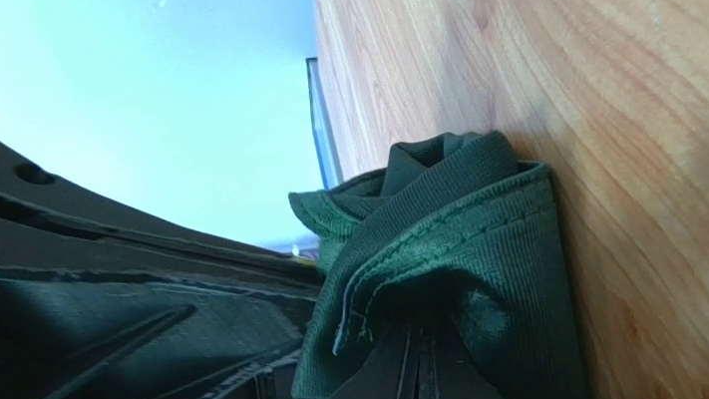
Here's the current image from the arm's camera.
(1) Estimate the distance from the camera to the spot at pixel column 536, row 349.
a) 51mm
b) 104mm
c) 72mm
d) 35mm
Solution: b) 104mm
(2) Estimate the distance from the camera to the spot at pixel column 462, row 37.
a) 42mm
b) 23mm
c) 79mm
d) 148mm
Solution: d) 148mm
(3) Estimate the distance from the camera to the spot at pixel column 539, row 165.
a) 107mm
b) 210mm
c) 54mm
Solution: a) 107mm
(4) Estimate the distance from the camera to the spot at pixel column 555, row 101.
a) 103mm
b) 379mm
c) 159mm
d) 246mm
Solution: a) 103mm
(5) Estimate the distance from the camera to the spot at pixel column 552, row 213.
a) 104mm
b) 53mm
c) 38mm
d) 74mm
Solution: a) 104mm
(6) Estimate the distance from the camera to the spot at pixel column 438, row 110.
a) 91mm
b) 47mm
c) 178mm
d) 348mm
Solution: c) 178mm
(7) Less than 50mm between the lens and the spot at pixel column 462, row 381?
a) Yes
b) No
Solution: b) No
